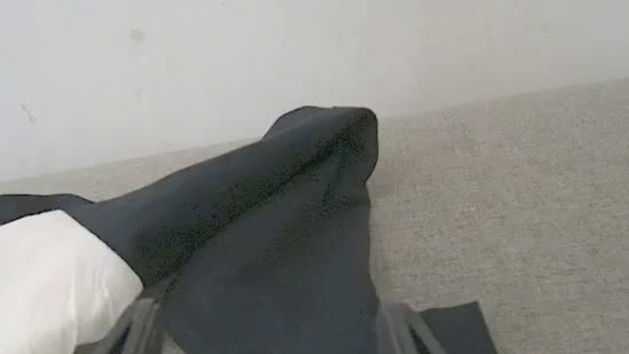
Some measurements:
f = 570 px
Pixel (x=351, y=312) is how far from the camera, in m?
0.190 m
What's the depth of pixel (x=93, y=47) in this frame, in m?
0.466 m
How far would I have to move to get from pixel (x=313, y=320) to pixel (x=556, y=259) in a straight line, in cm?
10.3 cm
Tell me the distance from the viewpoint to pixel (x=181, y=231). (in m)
0.221 m
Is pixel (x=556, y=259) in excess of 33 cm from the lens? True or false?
False
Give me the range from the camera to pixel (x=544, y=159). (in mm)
293 mm
